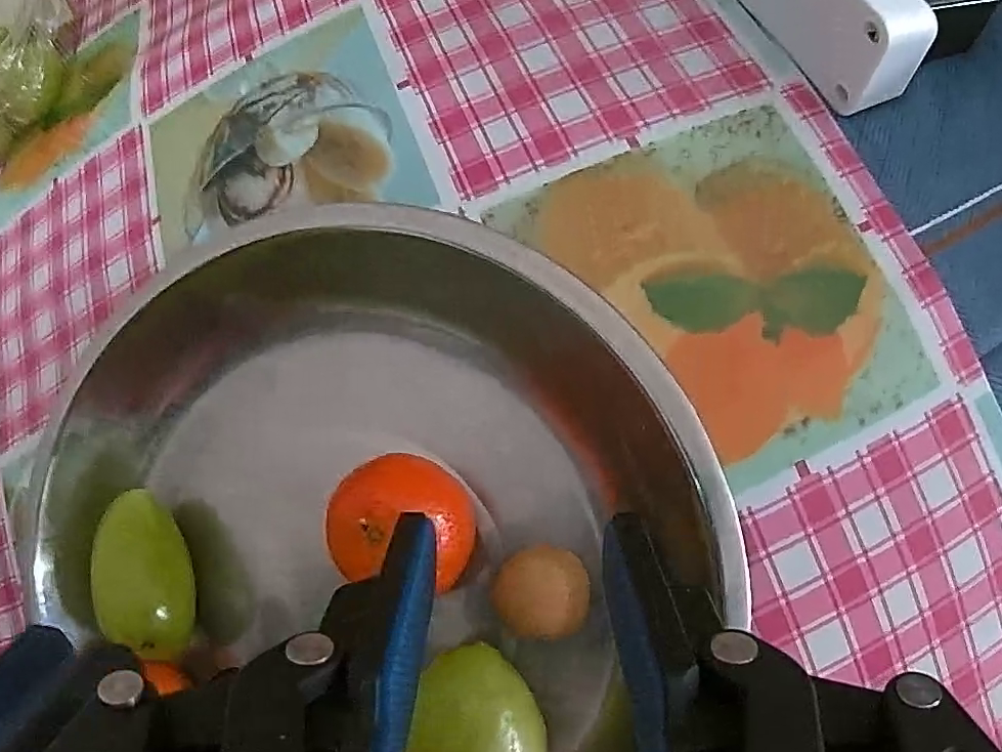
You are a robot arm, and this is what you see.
Query: dist the small brown round fruit located at (542,588) to the steel bowl located at (325,338), in cm? Leave out the unit.
Result: 10.4
Query: what is distance of the orange located at (389,487) to the camera
Use cm. Leave out the unit.
Result: 15.2
Query: What's the depth to the small brown round fruit located at (542,588), in cm? Leave out the unit.
Result: 15.2
Query: How wide must the gripper open to fit around the small brown round fruit located at (542,588), in cm? Leave out the unit.
Result: 2.5
